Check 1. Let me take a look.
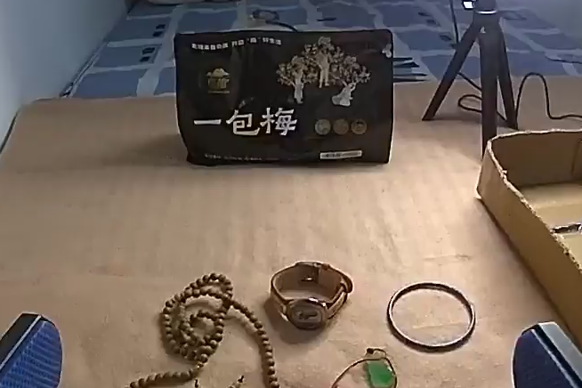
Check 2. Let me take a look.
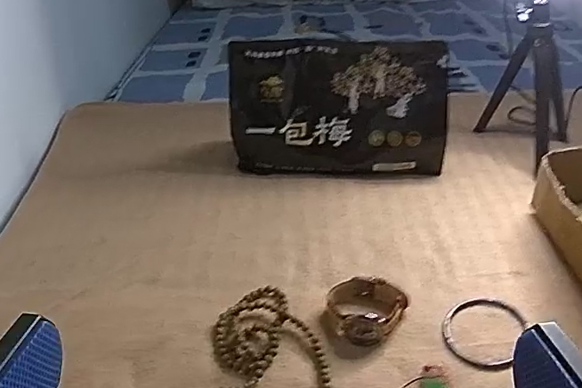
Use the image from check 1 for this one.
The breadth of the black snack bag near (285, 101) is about 5.8 inches.
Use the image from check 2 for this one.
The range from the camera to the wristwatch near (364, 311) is 16.9 inches.
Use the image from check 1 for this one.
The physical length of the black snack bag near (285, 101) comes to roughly 9.3 inches.
